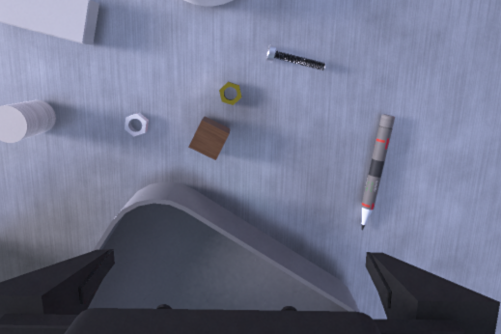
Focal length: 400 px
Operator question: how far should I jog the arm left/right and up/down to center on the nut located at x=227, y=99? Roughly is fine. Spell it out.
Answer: left two centimetres; up four centimetres
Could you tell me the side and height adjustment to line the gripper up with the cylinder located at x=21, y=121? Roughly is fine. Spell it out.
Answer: left nineteen centimetres; up three centimetres
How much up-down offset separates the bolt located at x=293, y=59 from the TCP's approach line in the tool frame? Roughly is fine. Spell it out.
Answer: up eight centimetres
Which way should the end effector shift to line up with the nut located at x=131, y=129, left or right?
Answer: left
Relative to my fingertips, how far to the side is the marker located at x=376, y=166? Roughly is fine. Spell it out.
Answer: right twelve centimetres
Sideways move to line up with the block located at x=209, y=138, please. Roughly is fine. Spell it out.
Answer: left four centimetres
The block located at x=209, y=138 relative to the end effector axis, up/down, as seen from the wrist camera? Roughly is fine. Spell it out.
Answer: up one centimetre
